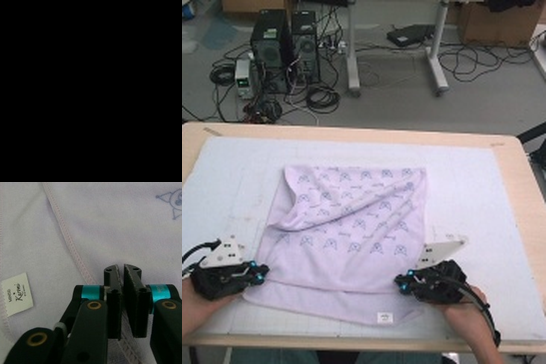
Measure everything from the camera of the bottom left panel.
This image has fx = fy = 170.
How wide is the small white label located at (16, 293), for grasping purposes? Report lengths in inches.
approximately 0.8 inches
